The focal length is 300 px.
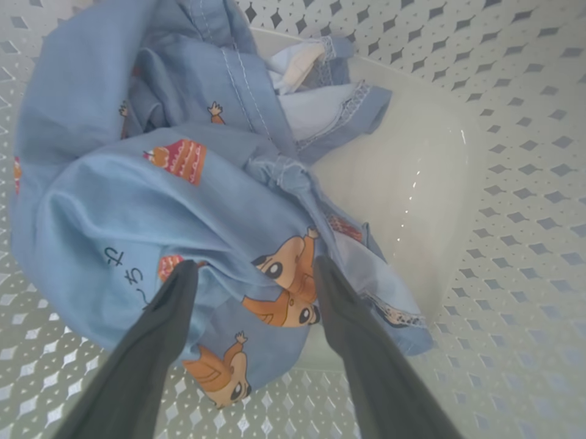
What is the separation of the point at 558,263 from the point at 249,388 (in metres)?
0.152

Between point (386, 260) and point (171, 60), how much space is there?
0.159 meters

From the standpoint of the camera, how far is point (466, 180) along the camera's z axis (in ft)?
0.571

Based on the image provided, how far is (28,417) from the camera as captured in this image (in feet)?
0.374

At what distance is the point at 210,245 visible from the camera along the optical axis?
0.369ft

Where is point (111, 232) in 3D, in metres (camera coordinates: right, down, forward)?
(-0.069, 0.005, 0.106)

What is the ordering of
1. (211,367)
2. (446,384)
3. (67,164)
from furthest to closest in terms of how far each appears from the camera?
(446,384), (211,367), (67,164)

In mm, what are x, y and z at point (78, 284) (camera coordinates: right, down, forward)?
(-88, 27, 113)

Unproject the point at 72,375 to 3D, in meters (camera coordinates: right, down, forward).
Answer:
(-0.111, 0.079, 0.138)

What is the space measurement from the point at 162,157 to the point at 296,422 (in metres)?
0.144

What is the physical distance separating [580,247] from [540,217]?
0.021m

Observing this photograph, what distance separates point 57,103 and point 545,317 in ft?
0.730

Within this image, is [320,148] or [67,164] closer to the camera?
[67,164]

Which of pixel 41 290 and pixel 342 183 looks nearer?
pixel 41 290

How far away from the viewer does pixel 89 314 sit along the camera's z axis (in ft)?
0.390

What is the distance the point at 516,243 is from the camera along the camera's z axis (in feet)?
0.506

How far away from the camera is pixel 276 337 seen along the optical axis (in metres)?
0.152

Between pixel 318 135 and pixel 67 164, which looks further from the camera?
pixel 318 135

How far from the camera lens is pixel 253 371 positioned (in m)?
0.150

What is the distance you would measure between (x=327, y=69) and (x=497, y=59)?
0.232ft

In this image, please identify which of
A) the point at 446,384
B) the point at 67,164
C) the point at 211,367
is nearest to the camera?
the point at 67,164

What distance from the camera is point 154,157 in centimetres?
10.4

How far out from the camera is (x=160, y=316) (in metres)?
0.073
